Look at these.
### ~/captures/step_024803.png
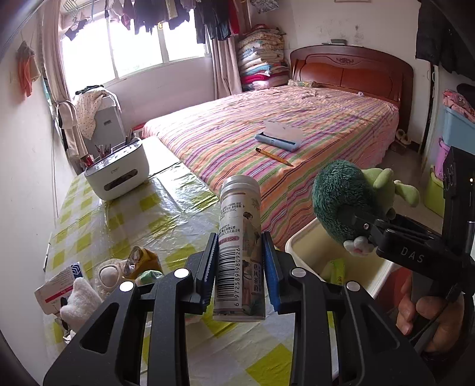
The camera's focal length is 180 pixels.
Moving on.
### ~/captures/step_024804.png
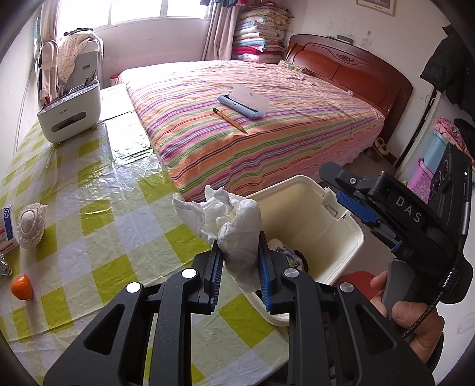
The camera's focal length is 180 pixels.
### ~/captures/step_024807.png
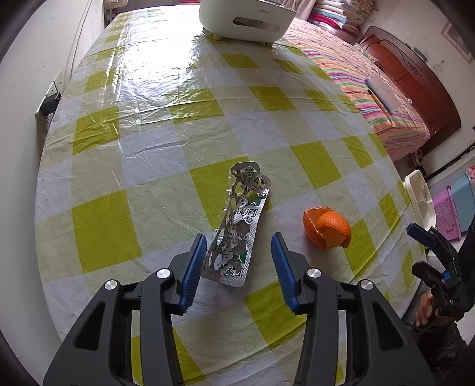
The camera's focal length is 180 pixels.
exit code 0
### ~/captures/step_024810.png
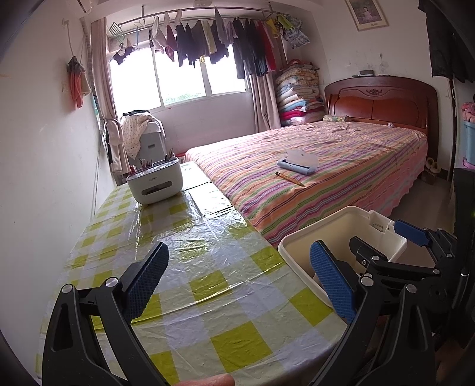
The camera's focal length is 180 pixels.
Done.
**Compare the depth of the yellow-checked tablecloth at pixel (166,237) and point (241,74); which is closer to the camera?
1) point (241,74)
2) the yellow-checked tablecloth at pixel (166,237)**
2)

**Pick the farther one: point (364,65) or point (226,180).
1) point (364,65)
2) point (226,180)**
1)

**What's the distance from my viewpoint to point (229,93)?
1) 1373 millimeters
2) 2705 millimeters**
2)

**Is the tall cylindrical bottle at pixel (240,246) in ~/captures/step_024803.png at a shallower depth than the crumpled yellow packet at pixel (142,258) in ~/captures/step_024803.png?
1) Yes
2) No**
1)

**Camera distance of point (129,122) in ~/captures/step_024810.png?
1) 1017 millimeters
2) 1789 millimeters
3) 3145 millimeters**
2)

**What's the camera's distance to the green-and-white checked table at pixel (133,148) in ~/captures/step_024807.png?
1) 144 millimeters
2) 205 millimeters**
1)

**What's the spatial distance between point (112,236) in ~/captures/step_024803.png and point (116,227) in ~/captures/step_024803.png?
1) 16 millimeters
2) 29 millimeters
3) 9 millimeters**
2)

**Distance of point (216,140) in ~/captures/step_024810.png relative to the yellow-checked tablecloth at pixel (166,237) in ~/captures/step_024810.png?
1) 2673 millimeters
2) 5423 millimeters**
1)

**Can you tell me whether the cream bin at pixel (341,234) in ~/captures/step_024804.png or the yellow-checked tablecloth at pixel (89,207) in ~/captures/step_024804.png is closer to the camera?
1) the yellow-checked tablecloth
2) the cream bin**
1)

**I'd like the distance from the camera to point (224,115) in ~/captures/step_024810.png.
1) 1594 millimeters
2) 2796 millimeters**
2)

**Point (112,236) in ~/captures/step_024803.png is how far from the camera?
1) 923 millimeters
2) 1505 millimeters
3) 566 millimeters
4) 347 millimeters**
4)

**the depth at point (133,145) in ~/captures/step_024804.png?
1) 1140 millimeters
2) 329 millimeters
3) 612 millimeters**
2)

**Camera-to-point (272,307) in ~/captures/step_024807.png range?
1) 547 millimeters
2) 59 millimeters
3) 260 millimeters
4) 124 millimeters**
4)

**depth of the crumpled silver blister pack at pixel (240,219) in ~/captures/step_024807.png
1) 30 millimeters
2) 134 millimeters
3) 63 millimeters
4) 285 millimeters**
2)

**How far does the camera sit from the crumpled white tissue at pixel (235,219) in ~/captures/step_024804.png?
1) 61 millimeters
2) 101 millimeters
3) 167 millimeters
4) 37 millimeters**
2)

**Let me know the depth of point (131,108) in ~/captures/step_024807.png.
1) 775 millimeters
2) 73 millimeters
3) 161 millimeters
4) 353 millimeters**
3)

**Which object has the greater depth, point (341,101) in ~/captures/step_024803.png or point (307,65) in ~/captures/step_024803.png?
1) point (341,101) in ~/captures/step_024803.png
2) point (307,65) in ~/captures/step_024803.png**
2)

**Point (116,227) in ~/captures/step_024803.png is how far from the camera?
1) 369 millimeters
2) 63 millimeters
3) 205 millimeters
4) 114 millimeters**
1)

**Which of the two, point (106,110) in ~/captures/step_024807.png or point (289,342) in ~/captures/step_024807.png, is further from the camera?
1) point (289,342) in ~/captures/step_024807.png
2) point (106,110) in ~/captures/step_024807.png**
2)

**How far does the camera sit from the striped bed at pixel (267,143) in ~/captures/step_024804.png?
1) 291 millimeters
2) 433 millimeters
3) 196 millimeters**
2)

